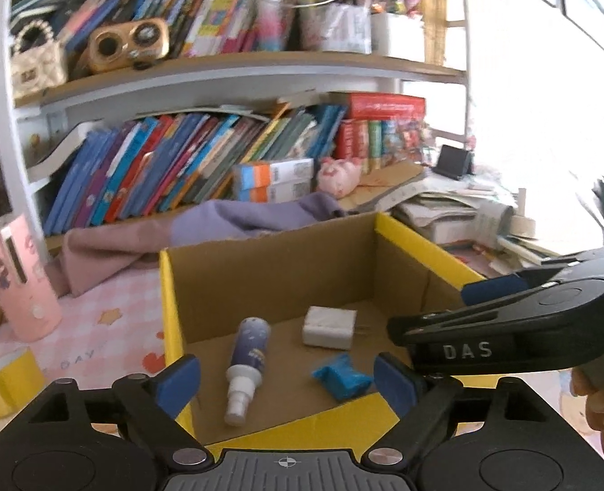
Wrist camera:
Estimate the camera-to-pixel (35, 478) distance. About 36 millimeters from the camera.
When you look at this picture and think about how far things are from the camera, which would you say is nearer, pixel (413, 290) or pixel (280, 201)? Pixel (413, 290), it seems.
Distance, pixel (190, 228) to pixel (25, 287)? They're about 264 millimeters apart.
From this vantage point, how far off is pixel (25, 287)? Close to 303 millimeters.
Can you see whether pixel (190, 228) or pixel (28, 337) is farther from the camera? Pixel (190, 228) is deeper.
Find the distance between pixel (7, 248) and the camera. Approximately 276 millimeters.
